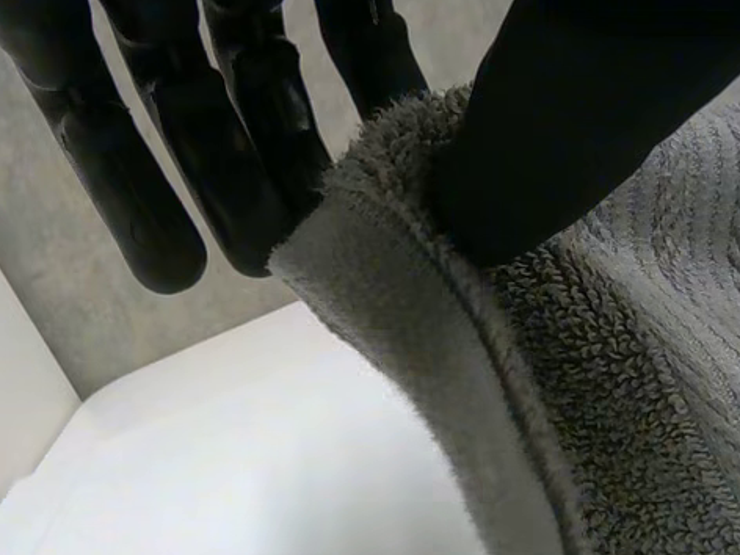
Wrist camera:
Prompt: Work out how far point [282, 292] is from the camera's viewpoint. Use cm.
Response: That's 65.5 cm.

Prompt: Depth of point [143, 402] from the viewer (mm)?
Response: It's roughly 554 mm from the lens.

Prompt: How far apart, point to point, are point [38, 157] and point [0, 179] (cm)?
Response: Roughly 4.5 cm.

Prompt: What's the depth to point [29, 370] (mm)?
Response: Looks like 577 mm.

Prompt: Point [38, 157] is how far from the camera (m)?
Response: Close to 0.588 m.

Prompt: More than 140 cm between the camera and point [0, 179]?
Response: Nope.

